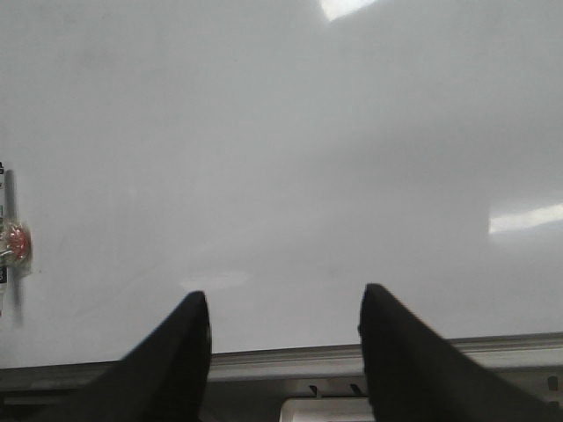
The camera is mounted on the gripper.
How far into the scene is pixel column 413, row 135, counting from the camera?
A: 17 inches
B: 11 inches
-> B: 11 inches
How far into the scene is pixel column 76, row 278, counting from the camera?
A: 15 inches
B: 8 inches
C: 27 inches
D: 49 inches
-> A: 15 inches
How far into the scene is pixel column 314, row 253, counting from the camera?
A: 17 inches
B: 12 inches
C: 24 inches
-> B: 12 inches
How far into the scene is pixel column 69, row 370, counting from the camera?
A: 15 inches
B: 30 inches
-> A: 15 inches
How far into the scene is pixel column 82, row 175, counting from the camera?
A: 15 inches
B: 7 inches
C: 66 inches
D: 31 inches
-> A: 15 inches
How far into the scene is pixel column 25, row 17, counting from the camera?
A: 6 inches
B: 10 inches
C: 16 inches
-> C: 16 inches
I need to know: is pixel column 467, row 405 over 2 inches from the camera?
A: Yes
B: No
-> A: Yes
